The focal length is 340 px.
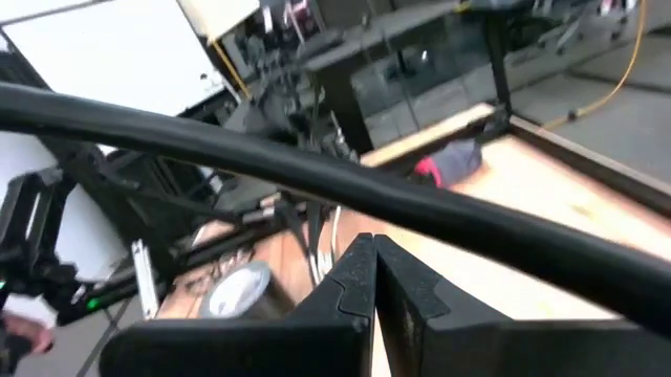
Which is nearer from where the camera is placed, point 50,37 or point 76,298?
point 76,298

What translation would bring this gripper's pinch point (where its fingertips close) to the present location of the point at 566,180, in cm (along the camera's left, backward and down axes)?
(-30.3, -36.1, -3.1)

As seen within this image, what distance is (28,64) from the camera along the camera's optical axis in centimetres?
200.0

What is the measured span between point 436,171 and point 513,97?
2.477m

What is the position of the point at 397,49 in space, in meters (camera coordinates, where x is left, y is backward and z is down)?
(-0.151, -0.919, -0.380)

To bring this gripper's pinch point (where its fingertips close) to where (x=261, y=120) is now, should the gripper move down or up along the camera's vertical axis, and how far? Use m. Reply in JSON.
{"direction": "up", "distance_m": 0.112}

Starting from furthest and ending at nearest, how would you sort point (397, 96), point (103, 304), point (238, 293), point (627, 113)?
point (397, 96) → point (627, 113) → point (103, 304) → point (238, 293)

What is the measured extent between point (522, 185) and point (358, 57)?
585 millimetres

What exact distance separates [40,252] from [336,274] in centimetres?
86.0

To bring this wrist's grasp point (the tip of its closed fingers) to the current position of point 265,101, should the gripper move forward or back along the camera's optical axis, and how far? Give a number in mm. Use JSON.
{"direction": "forward", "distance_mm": 356}

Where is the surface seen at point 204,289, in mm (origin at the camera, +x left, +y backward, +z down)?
(249, -612, 182)

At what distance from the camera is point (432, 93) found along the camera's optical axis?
3432 millimetres

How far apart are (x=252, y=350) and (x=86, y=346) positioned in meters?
2.645

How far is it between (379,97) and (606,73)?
5.951ft

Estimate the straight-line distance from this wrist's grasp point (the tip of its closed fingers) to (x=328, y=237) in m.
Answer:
0.493

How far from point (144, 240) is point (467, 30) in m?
3.895

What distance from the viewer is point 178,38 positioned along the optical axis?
268.8 centimetres

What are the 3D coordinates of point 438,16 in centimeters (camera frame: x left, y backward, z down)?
(-25.4, -88.7, -45.6)

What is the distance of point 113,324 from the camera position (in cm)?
210.6

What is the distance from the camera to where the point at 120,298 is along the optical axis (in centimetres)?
71.7

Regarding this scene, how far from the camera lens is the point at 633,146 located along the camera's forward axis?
1.628 meters

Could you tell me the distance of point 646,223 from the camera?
1.197 feet

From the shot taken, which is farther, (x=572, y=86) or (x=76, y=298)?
(x=572, y=86)

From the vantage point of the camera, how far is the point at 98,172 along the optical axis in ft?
1.928

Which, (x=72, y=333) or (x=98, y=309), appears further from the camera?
(x=72, y=333)

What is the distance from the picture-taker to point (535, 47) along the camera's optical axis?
324.3cm

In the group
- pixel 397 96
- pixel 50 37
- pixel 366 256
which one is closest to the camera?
pixel 366 256
